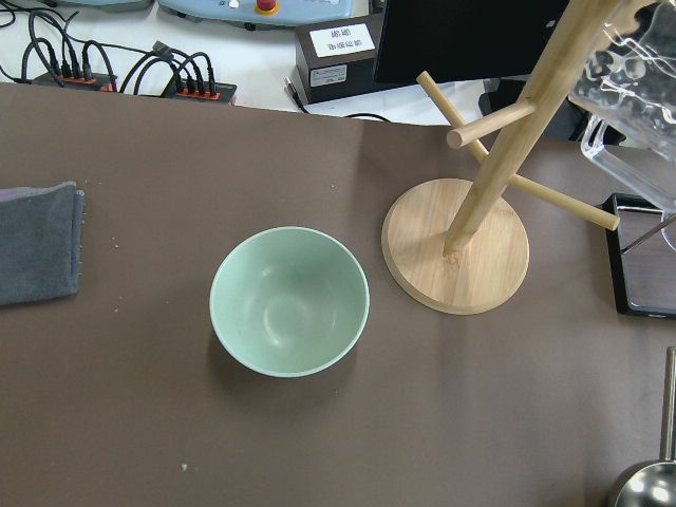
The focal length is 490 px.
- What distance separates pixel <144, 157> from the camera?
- It's about 53.1 cm away.
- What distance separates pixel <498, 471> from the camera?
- It's about 41.5 cm away.
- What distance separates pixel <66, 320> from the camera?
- It's about 45.2 cm away.
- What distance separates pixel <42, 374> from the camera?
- It's about 43.0 cm away.
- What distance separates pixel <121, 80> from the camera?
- It's about 67.9 cm away.
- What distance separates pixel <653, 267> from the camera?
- It's about 49.2 cm away.
